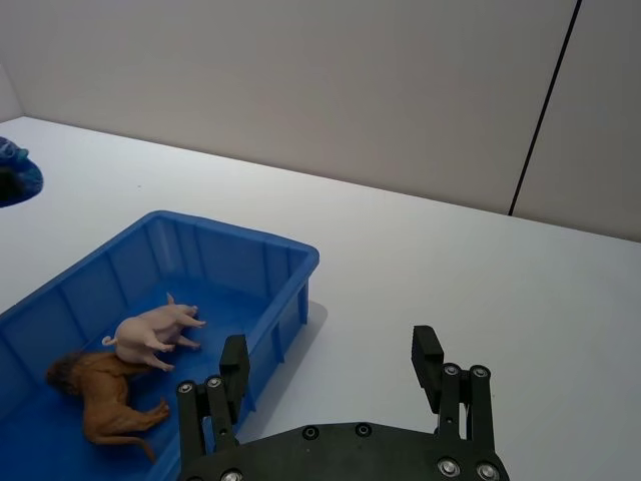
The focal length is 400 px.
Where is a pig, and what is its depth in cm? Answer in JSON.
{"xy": [151, 331], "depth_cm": 28.2}
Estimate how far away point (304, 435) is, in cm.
11.2
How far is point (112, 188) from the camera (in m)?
0.570
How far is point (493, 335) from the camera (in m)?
0.348
